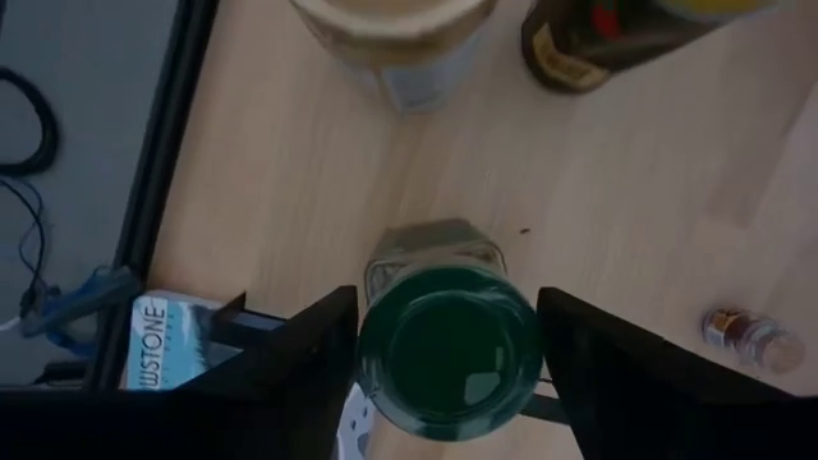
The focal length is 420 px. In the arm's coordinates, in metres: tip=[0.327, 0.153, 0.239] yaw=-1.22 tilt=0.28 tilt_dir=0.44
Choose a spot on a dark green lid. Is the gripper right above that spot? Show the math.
Dark green lid: pixel (430, 366)
Spot straight below the gripper: (449, 306)
Offset right in the picture ≈ -0.006 m
Offset up in the picture ≈ -0.006 m
Picture right, in the arm's axes = (cos(yaw), sin(yaw)) = (cos(-1.22), sin(-1.22)) = (0.344, -0.939)
Picture up, in the arm's axes = (-sin(yaw), cos(yaw)) = (0.939, 0.344)
Move = offset right × picture right + offset up × picture up = -0.006 × (0.344, -0.939) + (-0.006) × (0.939, 0.344) = (-0.008, 0.004) m
Target = tip + move = (0.327, 0.153) + (-0.008, 0.004) = (0.319, 0.157) m
Distance to move = √((-0.008)² + 0.004²) = 0.009 m
Lined up (within 0.02 m)? 0.009 < 0.02, so yes
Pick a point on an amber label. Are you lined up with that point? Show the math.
Amber label: pixel (564, 68)
Spot straight below the gripper: (449, 306)
Offset right in the picture ≈ 0.049 m
Offset up in the picture ≈ 0.081 m
Picture right, in the arm's axes = (cos(yaw), sin(yaw)) = (cos(-1.22), sin(-1.22)) = (0.344, -0.939)
Picture up, in the arm's axes = (-sin(yaw), cos(yaw)) = (0.939, 0.344)
Move = offset right × picture right + offset up × picture up = 0.049 × (0.344, -0.939) + 0.081 × (0.939, 0.344) = (0.093, -0.018) m
Target = tip + move = (0.327, 0.153) + (0.093, -0.018) = (0.420, 0.135) m
Distance to move = √(0.093² + (-0.018)²) = 0.095 m
Lined up (within 0.02 m)? 0.095 ≥ 0.02, so no
